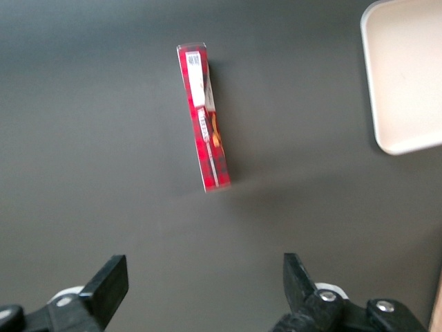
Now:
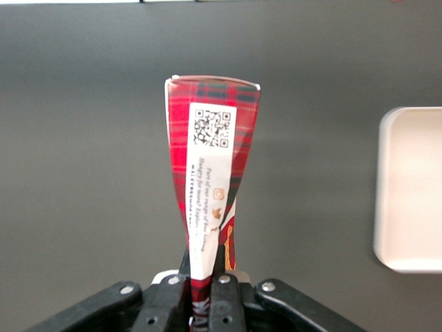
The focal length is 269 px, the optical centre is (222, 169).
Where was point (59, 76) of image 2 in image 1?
[57, 47]
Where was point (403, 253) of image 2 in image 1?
[397, 136]
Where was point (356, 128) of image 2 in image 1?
[336, 33]
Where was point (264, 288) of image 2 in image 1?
on the gripper
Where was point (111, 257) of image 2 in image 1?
[147, 201]
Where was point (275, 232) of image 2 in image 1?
[285, 144]
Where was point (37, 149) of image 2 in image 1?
[56, 120]
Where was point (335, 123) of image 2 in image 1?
[317, 33]
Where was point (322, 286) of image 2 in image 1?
[334, 182]
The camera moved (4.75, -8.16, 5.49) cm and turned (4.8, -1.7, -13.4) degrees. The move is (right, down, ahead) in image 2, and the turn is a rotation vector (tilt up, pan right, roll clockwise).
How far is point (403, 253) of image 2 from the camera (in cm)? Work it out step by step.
Same point in image 1: (397, 136)
Lens distortion: small
Corrected for the turn = (397, 136) rotated by (-4.8, 1.7, 13.4) degrees = (409, 201)
Shift in y = 201 − 253 = -52 px
Pixels from centre = 201 − 169 = 32 px
Depth = (focal length × move down − pixels from centre × move ahead) ÷ shift = (269 × (-8.16) − 32 × 5.49) ÷ (-52) = (-2195.04 − 175.68) ÷ (-52) = -2370.72 ÷ (-52) = 45.6 cm
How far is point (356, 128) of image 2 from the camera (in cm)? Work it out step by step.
Same point in image 1: (336, 33)
Lens distortion: small
Corrected for the turn = (336, 33) rotated by (-4.8, 1.7, 13.4) degrees = (367, 88)
Shift in y = 88 − 128 = -40 px
Pixels from centre = 88 − 169 = -81 px
Depth = (focal length × move down − pixels from centre × move ahead) ÷ shift = (269 × (-8.16) − (-81) × 5.49) ÷ (-40) = (-2195.04 − (-444.69)) ÷ (-40) = -1750.35 ÷ (-40) = 43.8 cm
